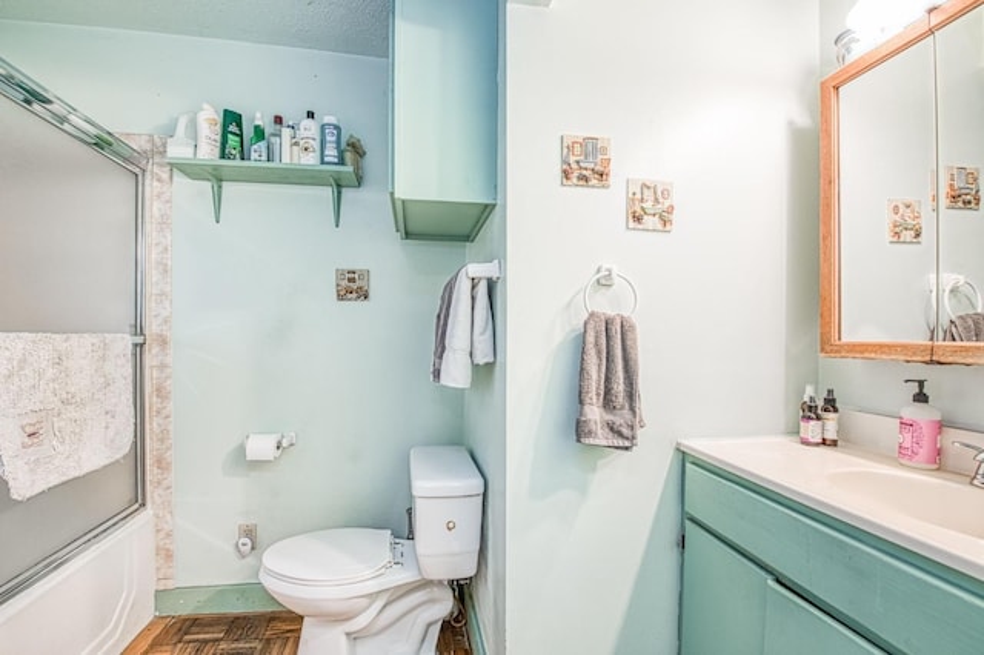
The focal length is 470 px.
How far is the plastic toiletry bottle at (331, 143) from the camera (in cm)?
197.9
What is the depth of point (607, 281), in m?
1.353
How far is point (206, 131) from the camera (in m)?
1.922
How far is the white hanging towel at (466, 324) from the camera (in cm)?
150.1
